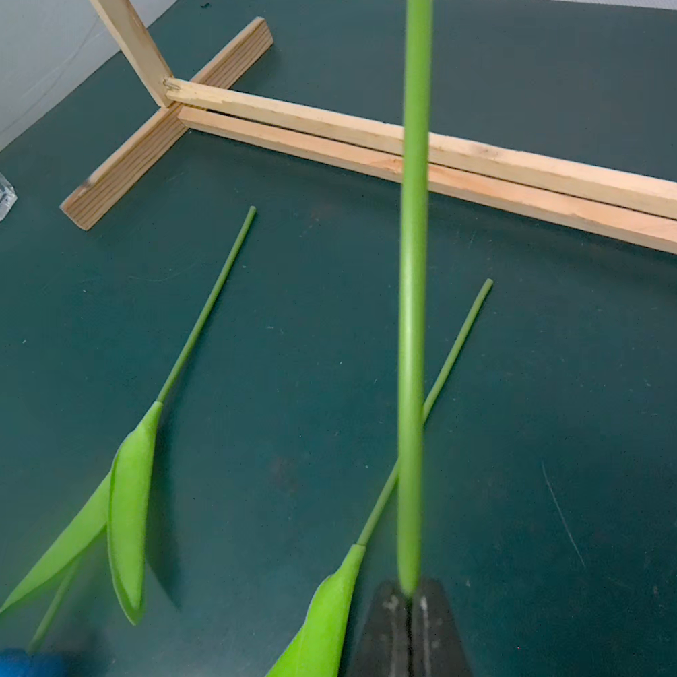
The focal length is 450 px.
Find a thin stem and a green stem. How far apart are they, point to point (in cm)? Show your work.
Thin stem: pixel (67, 576), depth: about 24.2 cm
Green stem: pixel (238, 242), depth: about 34.9 cm
Difference across the image: about 19.9 cm
Depth difference = 34.9 - 24.2 = 10.7 cm
Total distance = sqrt(difference across the image^2 + depth difference^2) = sqrt(19.9^2 + 10.7^2) = 22.6 cm
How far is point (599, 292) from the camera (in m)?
0.275
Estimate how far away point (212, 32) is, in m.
0.551
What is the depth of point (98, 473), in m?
0.273
